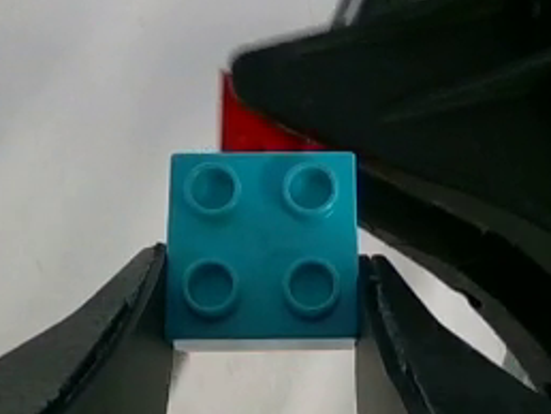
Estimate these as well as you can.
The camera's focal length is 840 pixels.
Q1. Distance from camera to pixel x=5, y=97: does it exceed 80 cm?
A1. nope

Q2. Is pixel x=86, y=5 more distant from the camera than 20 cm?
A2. yep

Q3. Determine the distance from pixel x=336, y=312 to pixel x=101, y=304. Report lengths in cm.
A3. 4.0 cm

